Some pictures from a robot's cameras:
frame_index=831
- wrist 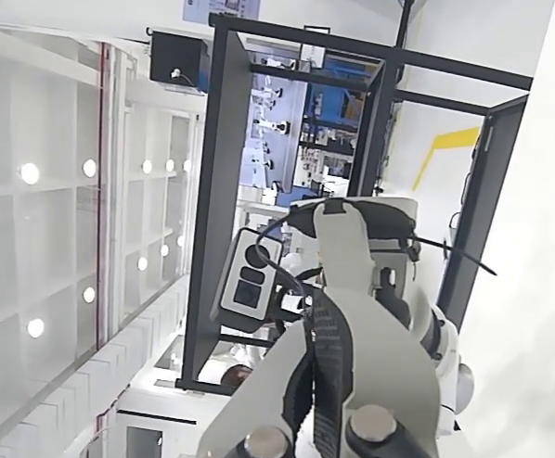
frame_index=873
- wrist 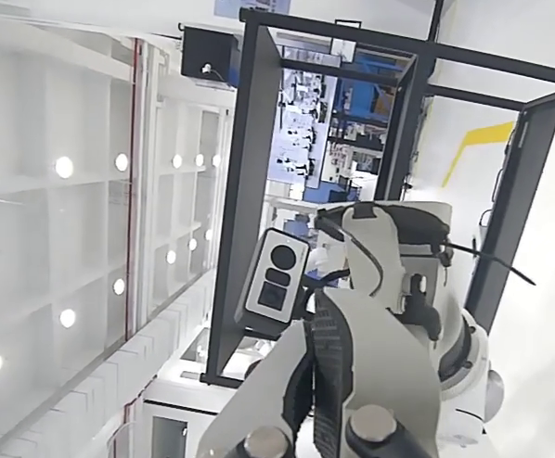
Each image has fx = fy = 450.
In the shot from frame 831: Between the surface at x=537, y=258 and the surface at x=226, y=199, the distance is 70 cm.
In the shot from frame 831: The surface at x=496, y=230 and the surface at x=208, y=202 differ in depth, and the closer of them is the surface at x=496, y=230.
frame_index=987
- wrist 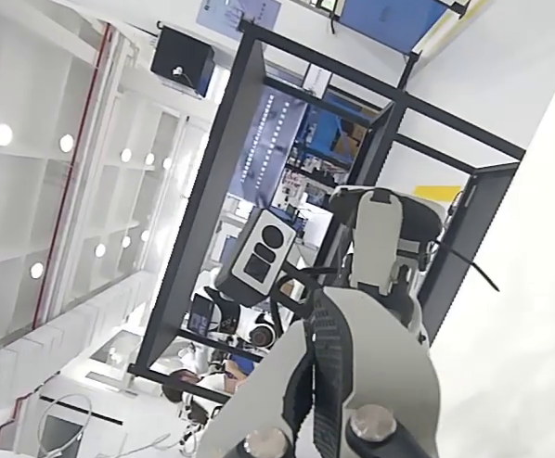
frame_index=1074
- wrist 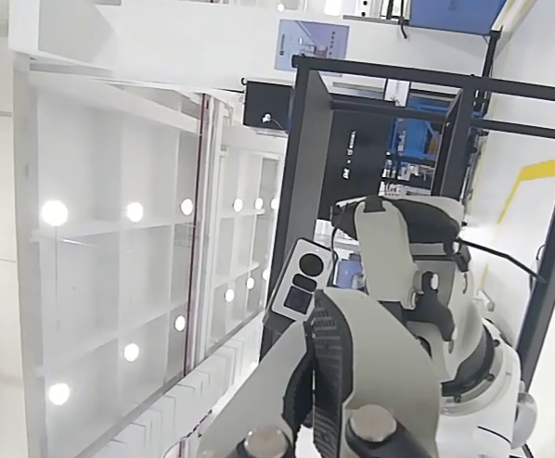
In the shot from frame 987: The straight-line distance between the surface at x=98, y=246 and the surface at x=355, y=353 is 586 cm.
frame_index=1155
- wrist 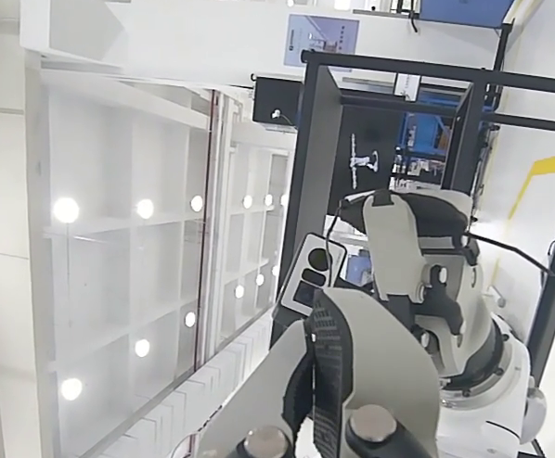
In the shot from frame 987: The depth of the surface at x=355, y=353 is 9 cm.
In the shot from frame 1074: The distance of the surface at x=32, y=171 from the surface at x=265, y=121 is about 162 cm.
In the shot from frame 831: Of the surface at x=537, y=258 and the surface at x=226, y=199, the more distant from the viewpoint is the surface at x=226, y=199.
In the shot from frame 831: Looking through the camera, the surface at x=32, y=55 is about 375 cm away.
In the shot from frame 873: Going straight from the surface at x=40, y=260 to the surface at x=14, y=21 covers 179 cm.
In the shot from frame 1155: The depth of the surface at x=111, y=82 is 375 cm.
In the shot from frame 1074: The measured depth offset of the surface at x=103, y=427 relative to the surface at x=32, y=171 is 86 cm.
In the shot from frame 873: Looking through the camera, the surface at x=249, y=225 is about 103 cm away.
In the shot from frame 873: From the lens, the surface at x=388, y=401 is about 9 cm away.
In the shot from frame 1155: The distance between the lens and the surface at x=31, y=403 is 304 cm.
